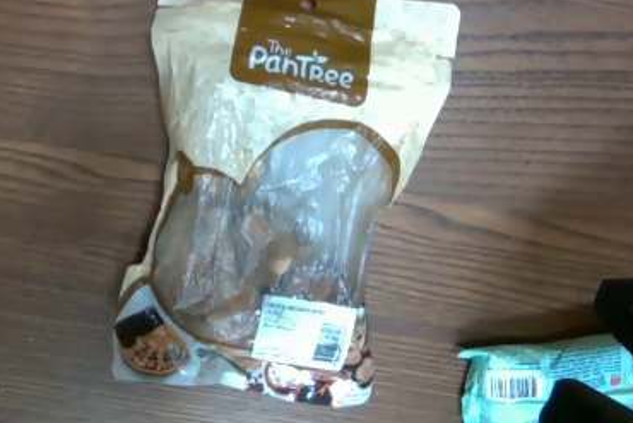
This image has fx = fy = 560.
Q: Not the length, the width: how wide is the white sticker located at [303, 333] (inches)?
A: It measures about 1.9 in.
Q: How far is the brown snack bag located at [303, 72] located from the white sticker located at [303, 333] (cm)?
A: Close to 13.3 cm.
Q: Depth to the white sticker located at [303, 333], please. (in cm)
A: Its depth is about 28.9 cm.
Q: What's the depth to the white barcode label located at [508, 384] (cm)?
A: About 30.9 cm from the camera.
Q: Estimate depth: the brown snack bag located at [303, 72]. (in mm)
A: Approximately 279 mm.
